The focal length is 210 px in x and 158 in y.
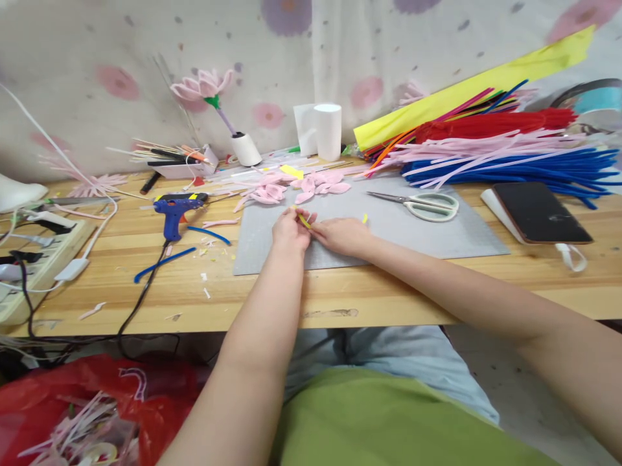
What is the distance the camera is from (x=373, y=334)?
37.3 cm

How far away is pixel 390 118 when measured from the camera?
500 mm

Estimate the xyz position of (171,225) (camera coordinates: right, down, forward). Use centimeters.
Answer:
(-28.6, -1.9, 40.3)

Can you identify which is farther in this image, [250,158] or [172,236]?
[250,158]

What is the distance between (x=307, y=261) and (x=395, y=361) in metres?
0.251

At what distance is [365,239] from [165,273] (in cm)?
37.2

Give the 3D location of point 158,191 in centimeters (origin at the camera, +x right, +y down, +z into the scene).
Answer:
(-43.1, -15.6, 55.6)

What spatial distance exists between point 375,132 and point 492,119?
0.219 metres

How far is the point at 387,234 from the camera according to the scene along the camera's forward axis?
383 mm

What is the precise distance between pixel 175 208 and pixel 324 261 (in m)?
0.323

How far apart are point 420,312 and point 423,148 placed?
1.297 feet

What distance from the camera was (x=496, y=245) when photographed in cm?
35.4

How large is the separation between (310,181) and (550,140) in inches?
19.33

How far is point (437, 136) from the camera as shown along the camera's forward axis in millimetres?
418

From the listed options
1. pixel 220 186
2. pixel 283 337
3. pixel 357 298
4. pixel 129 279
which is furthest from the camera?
pixel 220 186

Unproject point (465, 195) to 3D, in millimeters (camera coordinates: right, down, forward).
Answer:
(309, -102, 434)

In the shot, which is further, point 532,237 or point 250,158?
point 250,158

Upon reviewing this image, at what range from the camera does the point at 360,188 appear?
0.465 metres

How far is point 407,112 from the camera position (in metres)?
0.494

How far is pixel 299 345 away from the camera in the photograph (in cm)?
37.7

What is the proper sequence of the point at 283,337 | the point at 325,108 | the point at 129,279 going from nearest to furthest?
the point at 283,337, the point at 129,279, the point at 325,108

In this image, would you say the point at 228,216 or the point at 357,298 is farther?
the point at 228,216

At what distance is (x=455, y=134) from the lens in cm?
42.1
